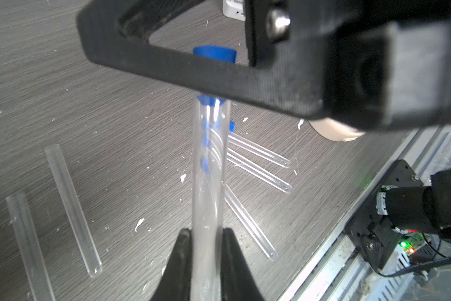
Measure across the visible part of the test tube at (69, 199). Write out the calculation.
Physical span ≈ 15.3 cm
Endpoints: (50, 145), (97, 275)
Span in the image = √((97 - 50)² + (275 - 145)²) = 138 px
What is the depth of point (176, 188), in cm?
26.2
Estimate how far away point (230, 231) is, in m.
0.088
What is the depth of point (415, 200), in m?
0.278
